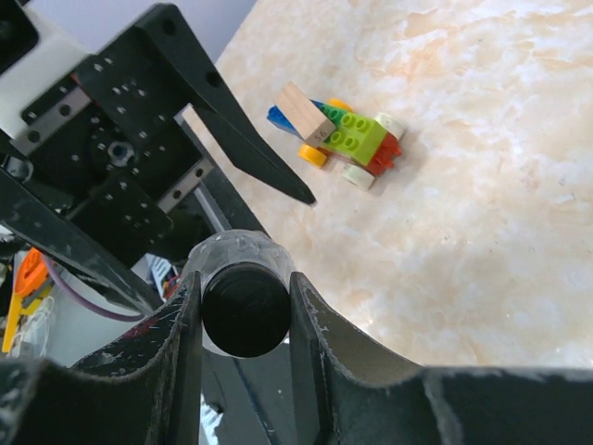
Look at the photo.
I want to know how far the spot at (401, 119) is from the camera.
Roughly 35.4 cm.
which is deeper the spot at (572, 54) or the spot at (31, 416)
The spot at (572, 54).
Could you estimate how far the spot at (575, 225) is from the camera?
Roughly 24.5 cm.
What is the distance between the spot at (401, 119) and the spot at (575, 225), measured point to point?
Roughly 15.9 cm.
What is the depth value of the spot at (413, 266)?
Roughly 30.1 cm.
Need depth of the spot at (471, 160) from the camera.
Roughly 30.1 cm.
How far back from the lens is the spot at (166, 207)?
Roughly 24.3 cm.
